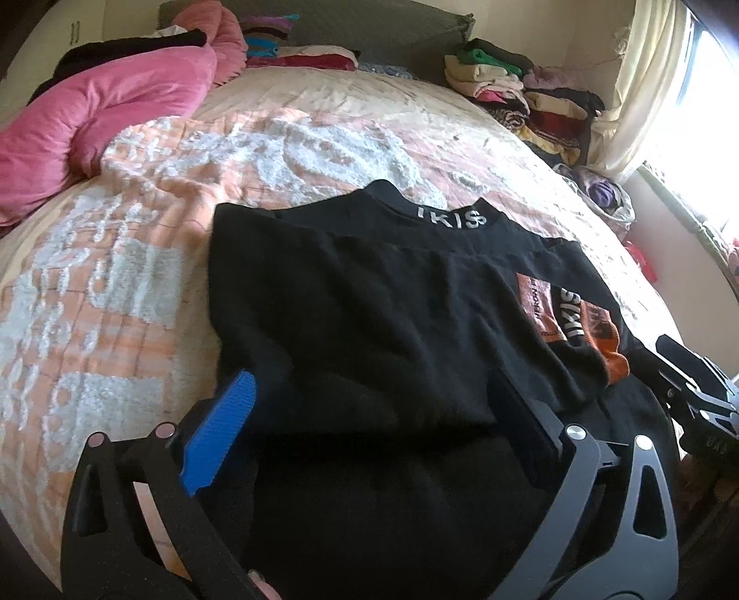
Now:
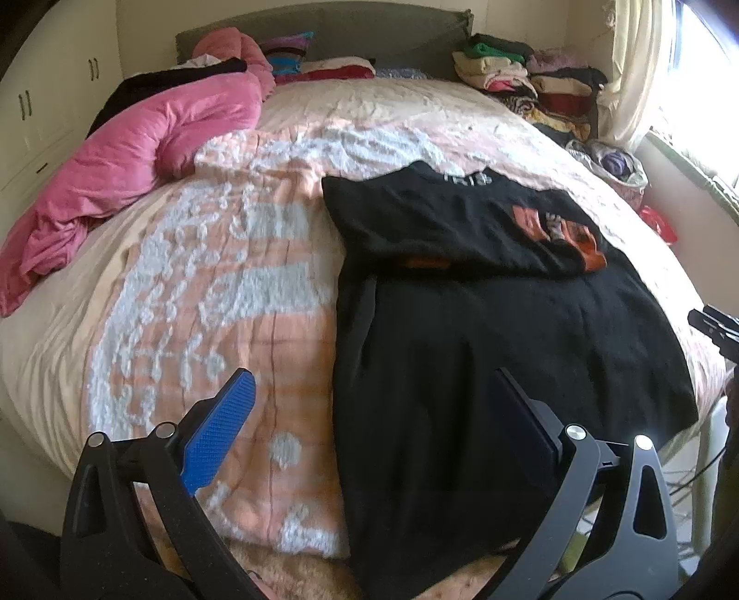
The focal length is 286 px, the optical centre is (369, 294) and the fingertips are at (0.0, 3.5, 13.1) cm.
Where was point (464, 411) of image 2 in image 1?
out of view
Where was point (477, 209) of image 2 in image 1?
[465, 282]
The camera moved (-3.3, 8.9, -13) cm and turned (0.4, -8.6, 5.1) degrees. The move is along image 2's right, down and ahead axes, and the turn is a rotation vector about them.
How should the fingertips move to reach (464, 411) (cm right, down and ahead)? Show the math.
Match in image 1: out of view, so can't triangulate
Depth ≈ 17.2 cm
Right of the camera ≈ 6.4 cm
Down from the camera ≈ 7.9 cm
From the fingertips = (right, down, depth) - fingertips = (6.4, 7.9, 17.2) - (0.0, 3.5, 13.1) = (6.4, 4.4, 4.1) cm
Between the fingers? no
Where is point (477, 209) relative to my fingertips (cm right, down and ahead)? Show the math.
Match in image 1: (465, 282)
Lens distortion: too large to triangulate
Depth ≈ 31.8 cm
Right of the camera ≈ 13.1 cm
Down from the camera ≈ -10.3 cm
From the fingertips = (right, down, depth) - fingertips = (13.1, -10.3, 31.8) - (0.0, 3.5, 13.1) = (13.1, -13.8, 18.7) cm
Between the fingers? no
